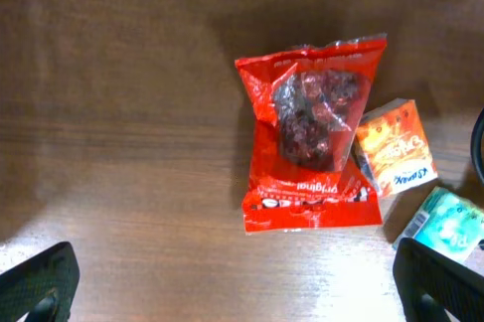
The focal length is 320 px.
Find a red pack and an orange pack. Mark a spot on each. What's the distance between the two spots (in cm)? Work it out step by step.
Red pack: pixel (311, 192), depth ≈ 24.9 cm
Orange pack: pixel (393, 153), depth ≈ 27.0 cm
Difference across the image ≈ 7.9 cm
Depth difference = 27.0 - 24.9 = 2.1 cm
Distance = sqrt(difference across the image^2 + depth difference^2) = sqrt(7.9^2 + 2.1^2) = 8.2 cm
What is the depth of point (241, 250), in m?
0.312
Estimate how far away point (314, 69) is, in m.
0.235
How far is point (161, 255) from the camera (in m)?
0.308
